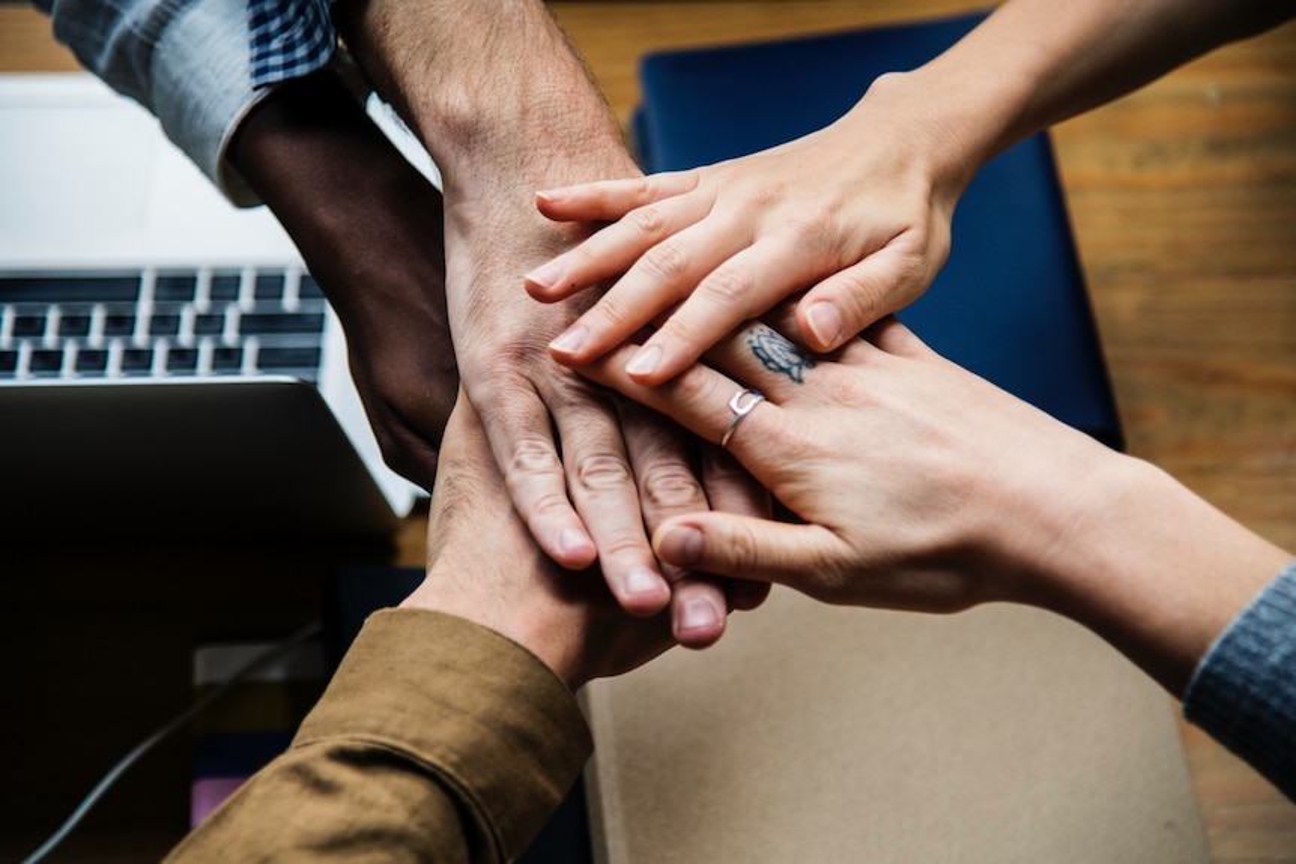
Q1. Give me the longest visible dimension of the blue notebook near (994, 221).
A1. 27.0 centimeters

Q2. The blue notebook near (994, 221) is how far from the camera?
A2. 75.1 centimeters

